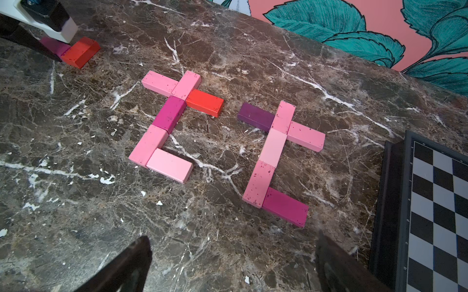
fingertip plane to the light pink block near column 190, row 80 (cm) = 26
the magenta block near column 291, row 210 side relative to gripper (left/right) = right
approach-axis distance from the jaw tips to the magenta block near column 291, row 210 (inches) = 4
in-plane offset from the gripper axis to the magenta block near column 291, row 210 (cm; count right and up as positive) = (8, -8)
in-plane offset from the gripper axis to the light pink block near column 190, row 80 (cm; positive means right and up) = (-8, 6)
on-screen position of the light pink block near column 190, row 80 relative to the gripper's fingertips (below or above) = above
